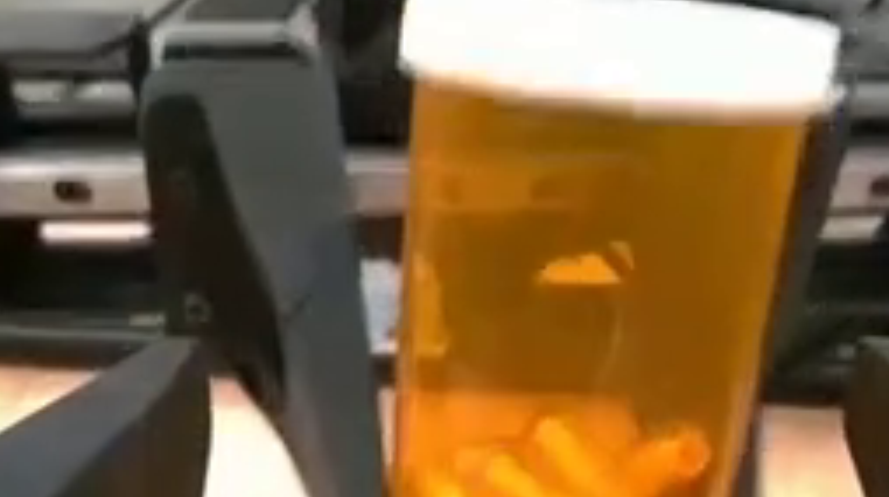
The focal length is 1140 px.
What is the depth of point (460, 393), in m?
0.117
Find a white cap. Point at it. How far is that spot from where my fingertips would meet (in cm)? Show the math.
Where the fingertips would meet: at (523, 405), depth ~ 11.0 cm
White cap: at (575, 43), depth ~ 10.4 cm
Ahead = object depth - fingertip depth = 10.4 - 11.0 = -0.6 cm
Right of the fingertips ~ 0.4 cm
Down from the fingertips ~ -3.4 cm
Distance = sqrt(ahead**2 + right**2 + down**2) = sqrt((-0.6)**2 + 0.4**2 + (-3.4)**2) = 3.5 cm
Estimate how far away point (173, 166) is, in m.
0.172
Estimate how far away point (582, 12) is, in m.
0.109
